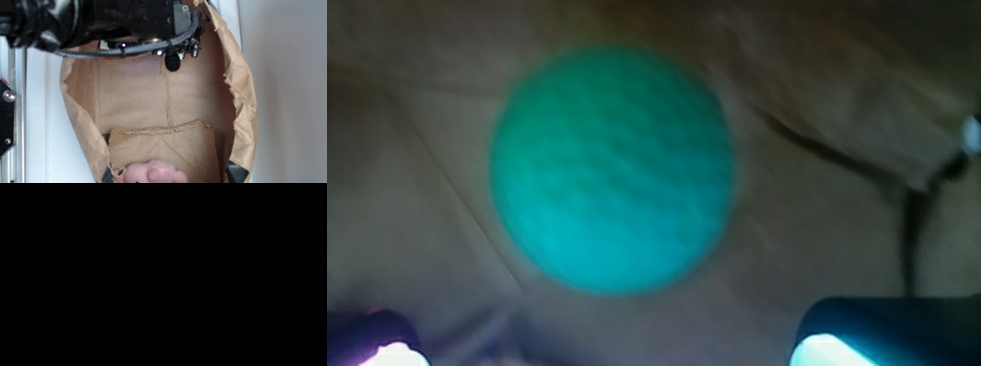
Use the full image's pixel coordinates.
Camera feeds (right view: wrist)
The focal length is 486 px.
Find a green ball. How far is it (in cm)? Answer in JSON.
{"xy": [613, 171], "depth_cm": 6.5}
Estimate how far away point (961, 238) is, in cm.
8.2
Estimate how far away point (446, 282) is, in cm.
9.4
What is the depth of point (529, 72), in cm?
9.9
